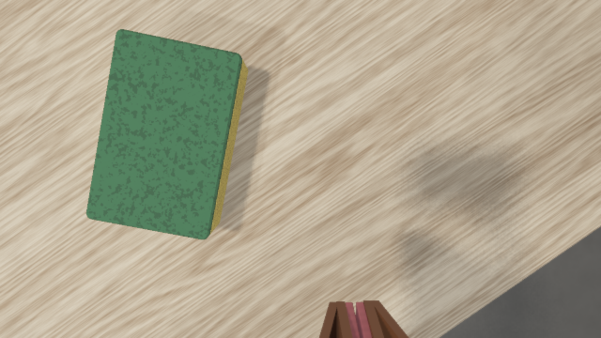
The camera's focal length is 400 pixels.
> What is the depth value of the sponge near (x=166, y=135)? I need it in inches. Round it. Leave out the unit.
8
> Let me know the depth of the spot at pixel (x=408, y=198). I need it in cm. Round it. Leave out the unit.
26
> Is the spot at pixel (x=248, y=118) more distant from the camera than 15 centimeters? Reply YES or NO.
YES
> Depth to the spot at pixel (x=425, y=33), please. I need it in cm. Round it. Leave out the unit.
25
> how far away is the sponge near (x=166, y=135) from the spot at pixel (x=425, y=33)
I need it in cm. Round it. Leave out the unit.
17
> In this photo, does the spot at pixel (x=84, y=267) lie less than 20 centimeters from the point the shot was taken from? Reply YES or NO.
NO
